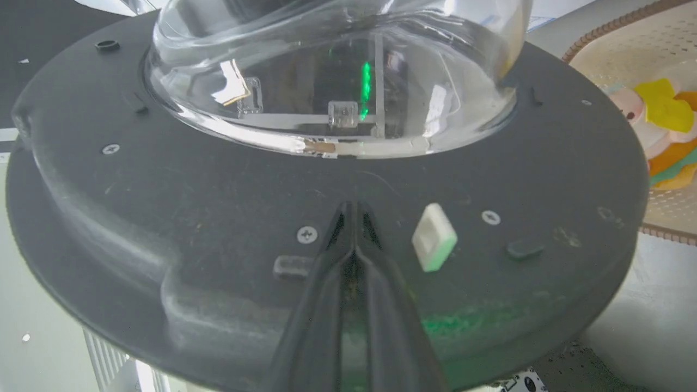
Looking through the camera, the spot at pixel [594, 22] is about 416 mm away.
